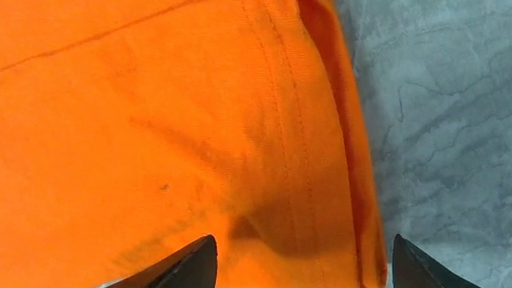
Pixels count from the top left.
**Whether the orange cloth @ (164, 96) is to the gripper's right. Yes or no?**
no

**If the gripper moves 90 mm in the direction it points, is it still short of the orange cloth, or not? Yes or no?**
no

